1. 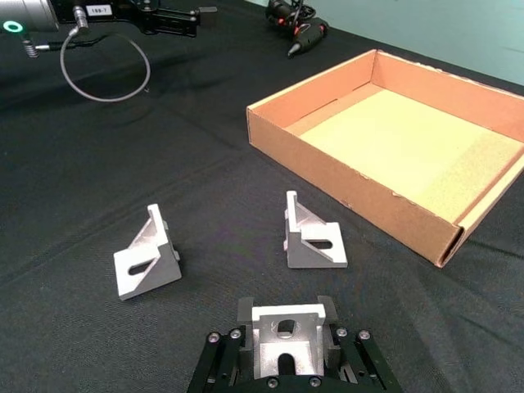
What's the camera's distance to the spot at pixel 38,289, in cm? 21.1
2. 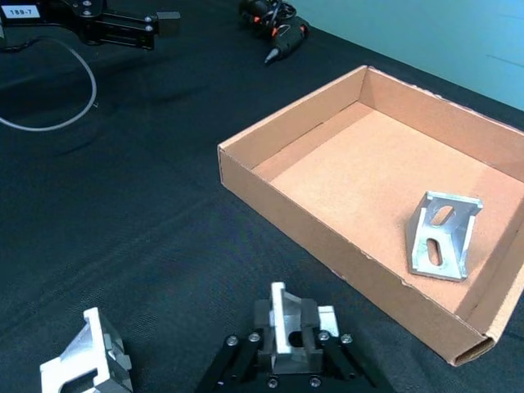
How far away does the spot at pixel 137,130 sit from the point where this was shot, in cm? 31.2
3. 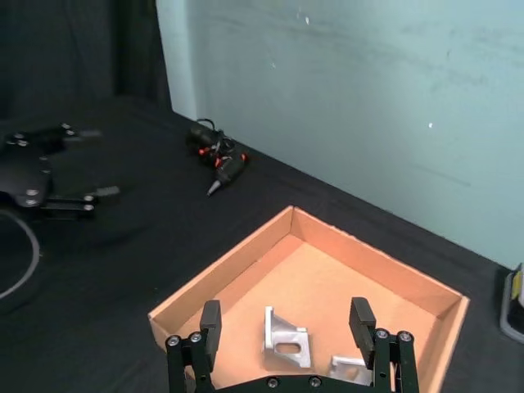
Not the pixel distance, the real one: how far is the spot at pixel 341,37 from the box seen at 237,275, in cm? 55.8
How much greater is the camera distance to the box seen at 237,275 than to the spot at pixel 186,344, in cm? 20.8
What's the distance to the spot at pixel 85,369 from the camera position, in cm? 25.8
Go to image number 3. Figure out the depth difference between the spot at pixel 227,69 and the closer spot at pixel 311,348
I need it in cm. 63.5
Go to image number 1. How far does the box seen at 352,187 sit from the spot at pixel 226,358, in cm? 15.8
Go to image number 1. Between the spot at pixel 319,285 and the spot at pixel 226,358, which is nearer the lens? spot at pixel 226,358
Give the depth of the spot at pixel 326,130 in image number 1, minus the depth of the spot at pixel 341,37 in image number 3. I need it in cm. -33.1
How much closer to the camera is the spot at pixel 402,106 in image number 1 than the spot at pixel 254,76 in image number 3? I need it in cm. 50.2
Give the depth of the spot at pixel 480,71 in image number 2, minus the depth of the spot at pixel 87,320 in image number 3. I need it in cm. 31.2
